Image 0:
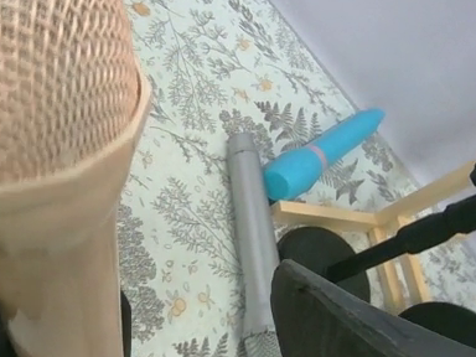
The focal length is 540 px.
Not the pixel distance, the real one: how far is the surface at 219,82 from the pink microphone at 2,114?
541 millimeters or so.
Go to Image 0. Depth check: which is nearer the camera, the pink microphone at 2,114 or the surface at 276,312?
The pink microphone at 2,114 is in front.
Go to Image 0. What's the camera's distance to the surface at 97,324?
137 millimeters.
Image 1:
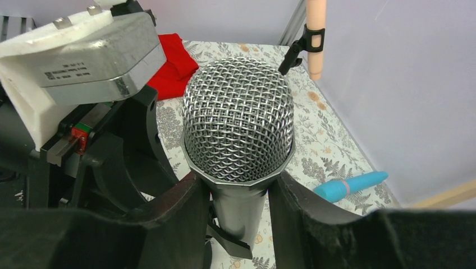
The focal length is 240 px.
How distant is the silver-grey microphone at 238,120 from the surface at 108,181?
I get 86 millimeters.
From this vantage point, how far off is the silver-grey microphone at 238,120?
It's about 83 millimeters away.
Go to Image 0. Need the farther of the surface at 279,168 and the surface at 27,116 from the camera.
The more distant is the surface at 279,168.
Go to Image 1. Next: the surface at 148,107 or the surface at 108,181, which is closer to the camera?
That would be the surface at 108,181.
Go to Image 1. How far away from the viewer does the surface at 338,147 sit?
Roughly 632 millimeters from the viewpoint.
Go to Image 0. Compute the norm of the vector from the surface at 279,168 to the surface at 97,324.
roughly 409 millimeters
